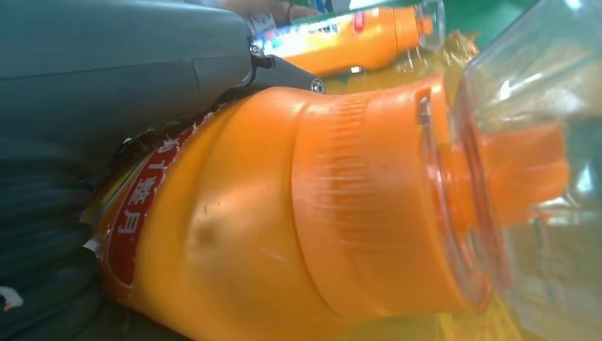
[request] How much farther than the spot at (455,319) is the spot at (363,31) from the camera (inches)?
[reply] 8.4in
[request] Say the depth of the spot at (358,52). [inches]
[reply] 15.5in
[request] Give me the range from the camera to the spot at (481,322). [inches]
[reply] 6.5in
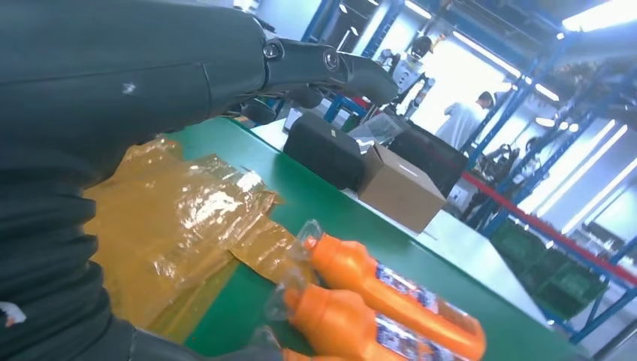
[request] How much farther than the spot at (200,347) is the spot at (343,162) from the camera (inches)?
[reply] 21.7in
